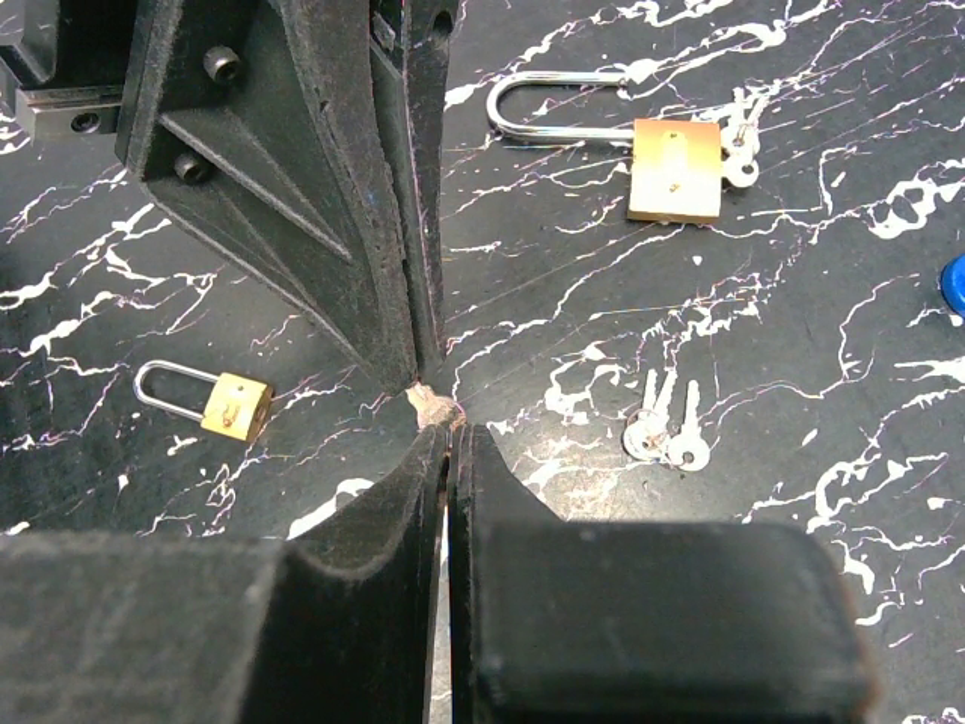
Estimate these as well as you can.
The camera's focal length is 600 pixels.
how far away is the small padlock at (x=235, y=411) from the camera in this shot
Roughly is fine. 11 in.
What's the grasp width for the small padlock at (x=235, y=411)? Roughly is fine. 1 in.
